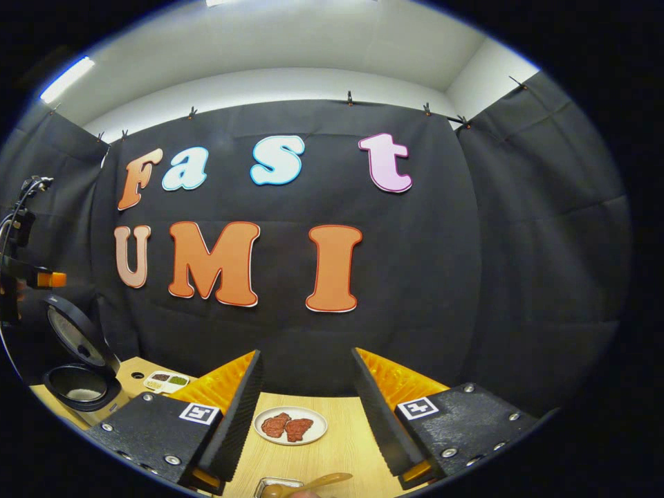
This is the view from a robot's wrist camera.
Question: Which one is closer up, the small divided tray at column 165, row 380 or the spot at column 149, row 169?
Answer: The small divided tray at column 165, row 380.

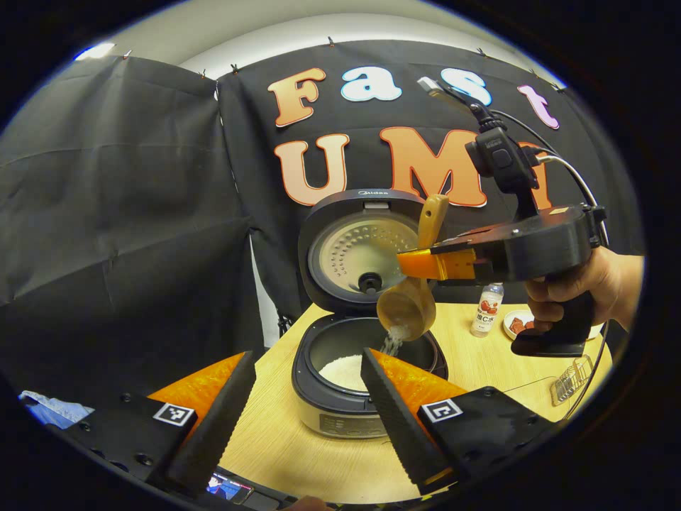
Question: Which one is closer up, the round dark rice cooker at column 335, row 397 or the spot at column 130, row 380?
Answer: The round dark rice cooker at column 335, row 397.

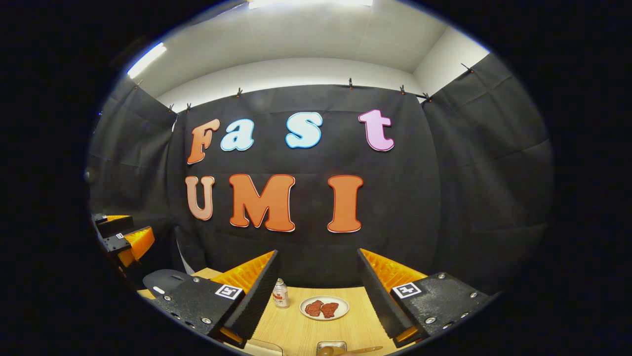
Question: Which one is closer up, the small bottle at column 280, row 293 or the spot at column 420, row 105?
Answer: The small bottle at column 280, row 293.

